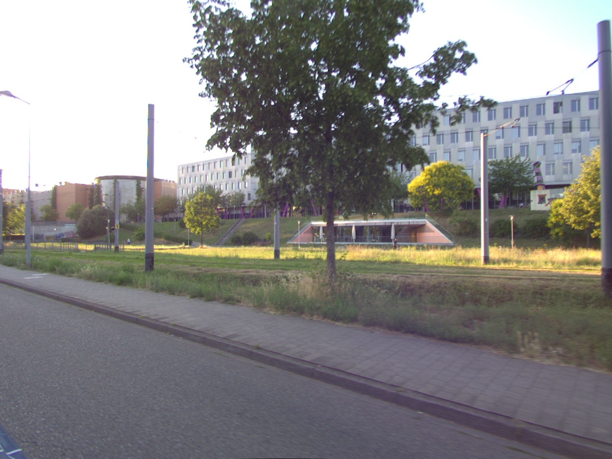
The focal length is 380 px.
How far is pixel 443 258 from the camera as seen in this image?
21929 millimetres

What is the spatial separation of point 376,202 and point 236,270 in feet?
23.9

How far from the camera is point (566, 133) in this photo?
72457mm

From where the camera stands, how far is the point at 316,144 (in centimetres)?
684

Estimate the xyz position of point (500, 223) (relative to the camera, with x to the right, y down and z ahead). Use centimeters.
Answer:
(2675, -77, 5411)

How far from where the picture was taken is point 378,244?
61202mm

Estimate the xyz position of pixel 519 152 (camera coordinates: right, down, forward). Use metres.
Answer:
(40.54, -14.22, 74.88)

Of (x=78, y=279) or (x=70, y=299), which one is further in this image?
(x=78, y=279)

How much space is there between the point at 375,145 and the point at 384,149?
0.26 metres

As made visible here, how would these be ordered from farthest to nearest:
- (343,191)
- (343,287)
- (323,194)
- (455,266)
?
(455,266) > (323,194) > (343,287) > (343,191)

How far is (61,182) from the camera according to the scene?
30.4m

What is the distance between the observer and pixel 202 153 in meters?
7.71

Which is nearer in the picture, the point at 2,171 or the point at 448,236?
the point at 2,171

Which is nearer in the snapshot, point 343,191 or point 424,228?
point 343,191

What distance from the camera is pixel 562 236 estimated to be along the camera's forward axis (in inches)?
1854

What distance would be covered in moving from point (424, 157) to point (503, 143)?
78840 millimetres

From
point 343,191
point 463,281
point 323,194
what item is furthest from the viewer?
point 463,281

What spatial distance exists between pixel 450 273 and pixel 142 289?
987 centimetres

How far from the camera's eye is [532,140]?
244ft

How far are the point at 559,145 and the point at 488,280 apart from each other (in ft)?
252

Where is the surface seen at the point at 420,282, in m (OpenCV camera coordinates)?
(3.09, 1.41, 10.53)

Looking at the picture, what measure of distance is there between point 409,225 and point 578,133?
35.4 meters

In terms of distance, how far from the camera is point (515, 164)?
64.3m
